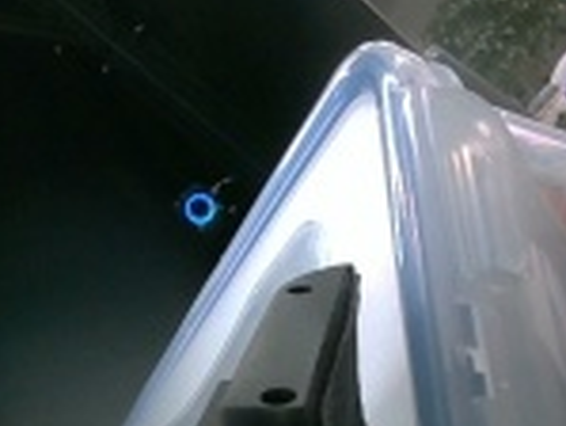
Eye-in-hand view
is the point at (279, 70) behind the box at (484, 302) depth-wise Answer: yes
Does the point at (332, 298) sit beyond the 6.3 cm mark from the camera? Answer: yes
